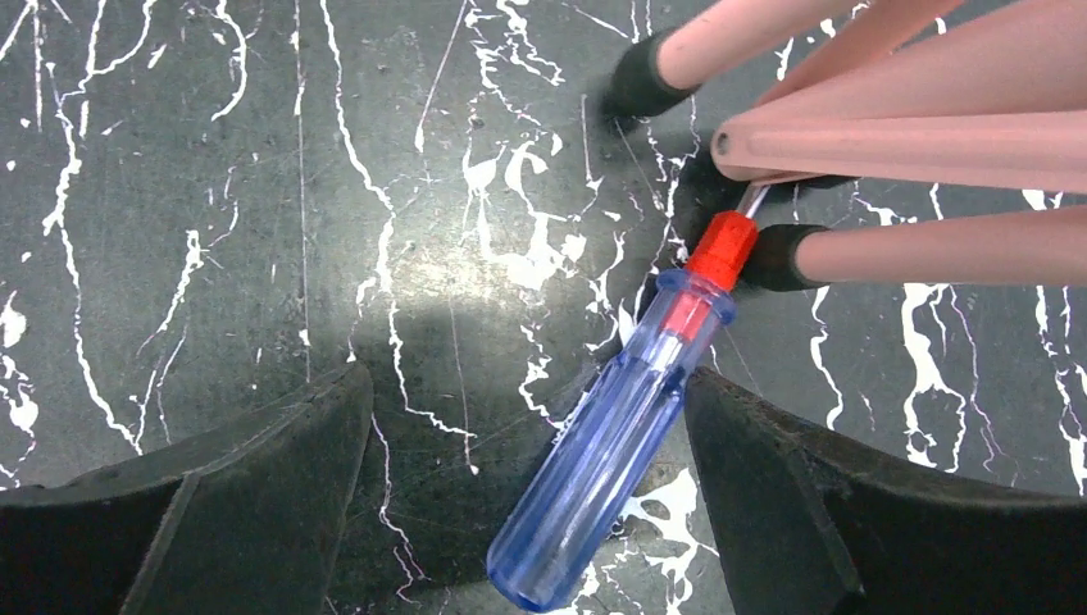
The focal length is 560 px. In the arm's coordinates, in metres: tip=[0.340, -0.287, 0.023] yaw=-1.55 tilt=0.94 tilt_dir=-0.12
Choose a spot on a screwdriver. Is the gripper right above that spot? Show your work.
Screwdriver: at (560, 522)
Spot straight below the gripper: (518, 376)
Error right in the image ~ 0.007 m
Error up in the image ~ -0.036 m
Image right, in the arm's axes = (cos(yaw), sin(yaw)) = (cos(-1.55), sin(-1.55)) = (0.021, -1.000)
Image up, in the arm's axes = (-sin(yaw), cos(yaw)) = (1.000, 0.021)
Move = error right * image right + error up * image up = 0.007 * (0.021, -1.000) + (-0.036) * (1.000, 0.021) = (-0.036, -0.008) m
Goal = tip + move = (0.340, -0.287) + (-0.036, -0.008) = (0.304, -0.295) m
Length of the move = sqrt((-0.036)**2 + (-0.008)**2) = 0.037 m
Lined up (within 0.02 m)? 0.037 >= 0.02, so no
